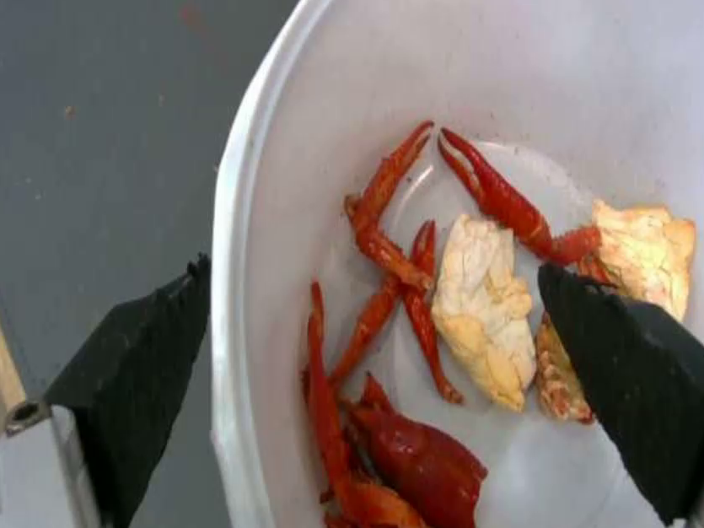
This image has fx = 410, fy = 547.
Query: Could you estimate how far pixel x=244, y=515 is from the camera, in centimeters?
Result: About 8.0 centimeters.
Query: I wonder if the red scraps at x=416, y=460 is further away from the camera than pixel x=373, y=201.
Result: no
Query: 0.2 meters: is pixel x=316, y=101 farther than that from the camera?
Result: no
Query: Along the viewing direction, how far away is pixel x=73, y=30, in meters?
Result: It's 0.215 meters away.
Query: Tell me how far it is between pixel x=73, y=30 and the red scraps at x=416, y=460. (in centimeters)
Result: Around 23.4 centimeters.
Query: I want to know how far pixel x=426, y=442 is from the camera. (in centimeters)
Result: It's about 14.8 centimeters away.
